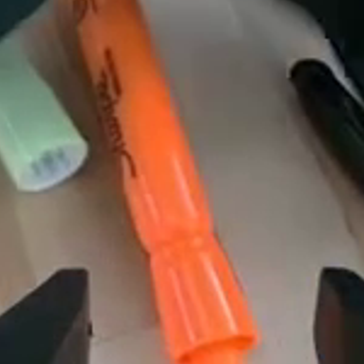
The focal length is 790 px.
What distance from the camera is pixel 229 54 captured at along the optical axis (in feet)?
0.696

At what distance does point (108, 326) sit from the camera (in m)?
0.169

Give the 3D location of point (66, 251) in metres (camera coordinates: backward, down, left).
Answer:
(-0.176, 0.015, 0.026)

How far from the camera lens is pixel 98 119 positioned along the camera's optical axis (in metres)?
0.193

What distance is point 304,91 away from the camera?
20.6 centimetres

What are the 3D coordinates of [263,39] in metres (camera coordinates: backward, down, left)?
(-0.217, -0.039, -0.022)

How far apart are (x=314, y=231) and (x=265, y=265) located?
0.052 ft

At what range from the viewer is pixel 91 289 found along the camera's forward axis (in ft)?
0.566

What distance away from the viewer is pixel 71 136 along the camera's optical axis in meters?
0.171

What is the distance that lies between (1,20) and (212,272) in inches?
2.64

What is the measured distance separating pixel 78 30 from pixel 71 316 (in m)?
0.122

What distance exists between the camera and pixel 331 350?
100 mm

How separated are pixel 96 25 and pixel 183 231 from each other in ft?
0.192

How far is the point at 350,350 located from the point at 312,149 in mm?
112

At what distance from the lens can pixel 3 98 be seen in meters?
0.176

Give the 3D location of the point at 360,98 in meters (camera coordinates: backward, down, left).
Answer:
(-0.210, -0.022, -0.047)

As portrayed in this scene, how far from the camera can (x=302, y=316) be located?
6.99 inches
